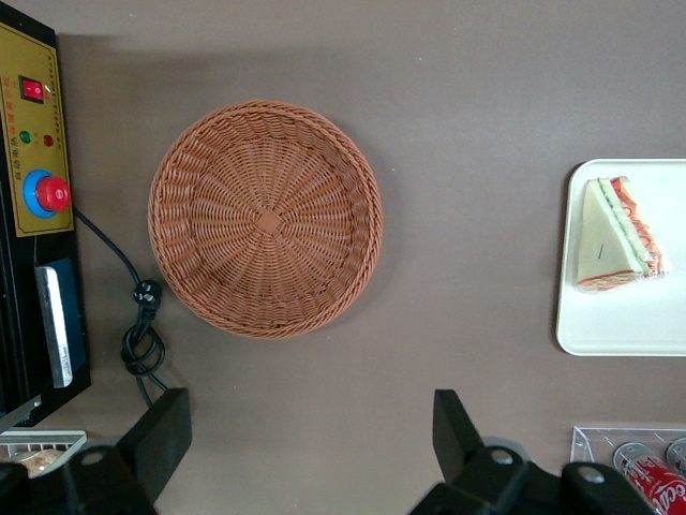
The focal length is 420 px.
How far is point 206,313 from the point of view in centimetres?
53.4

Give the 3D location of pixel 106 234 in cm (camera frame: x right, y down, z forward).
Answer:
(-33.3, -4.0, 57.5)

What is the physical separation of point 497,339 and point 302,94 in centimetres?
42.3

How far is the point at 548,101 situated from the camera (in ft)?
1.726

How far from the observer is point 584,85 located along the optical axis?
0.521m

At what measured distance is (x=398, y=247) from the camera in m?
0.564

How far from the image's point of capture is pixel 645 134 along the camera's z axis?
528 mm

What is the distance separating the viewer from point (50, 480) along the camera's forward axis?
103mm

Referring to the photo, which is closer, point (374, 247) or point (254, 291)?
point (374, 247)

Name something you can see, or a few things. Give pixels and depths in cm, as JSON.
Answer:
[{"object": "sandwich", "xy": [616, 234], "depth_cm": 48.0}, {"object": "basket", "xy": [265, 219], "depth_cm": 55.1}, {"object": "tray", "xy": [621, 322], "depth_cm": 56.6}]

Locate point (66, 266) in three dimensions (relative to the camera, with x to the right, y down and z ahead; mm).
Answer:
(-363, 5, 538)

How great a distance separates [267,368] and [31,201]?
0.358 m

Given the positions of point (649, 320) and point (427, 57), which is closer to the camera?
point (427, 57)

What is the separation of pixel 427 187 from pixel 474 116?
107 mm

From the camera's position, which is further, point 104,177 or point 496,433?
point 496,433

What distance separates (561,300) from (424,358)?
20.1 centimetres

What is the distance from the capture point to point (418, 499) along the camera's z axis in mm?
626

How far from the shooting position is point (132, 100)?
0.544m
